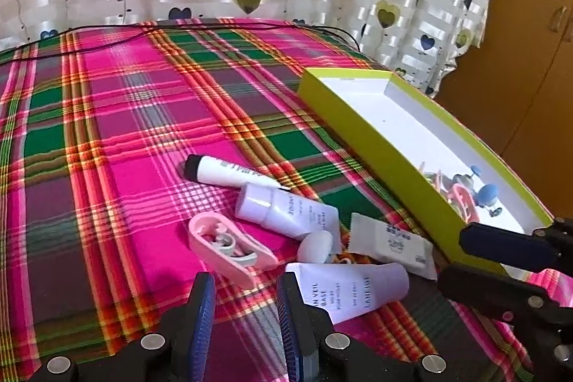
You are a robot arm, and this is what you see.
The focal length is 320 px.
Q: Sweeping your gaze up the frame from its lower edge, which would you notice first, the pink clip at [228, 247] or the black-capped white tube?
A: the pink clip
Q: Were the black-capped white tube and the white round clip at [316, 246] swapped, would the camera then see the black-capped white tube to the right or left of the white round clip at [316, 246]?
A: right
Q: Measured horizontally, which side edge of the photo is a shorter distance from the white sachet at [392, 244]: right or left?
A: right
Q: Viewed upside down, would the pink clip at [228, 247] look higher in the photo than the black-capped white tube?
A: yes
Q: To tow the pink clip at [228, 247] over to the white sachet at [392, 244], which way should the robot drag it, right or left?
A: right
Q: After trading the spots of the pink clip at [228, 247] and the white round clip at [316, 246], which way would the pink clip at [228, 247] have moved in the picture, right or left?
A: right
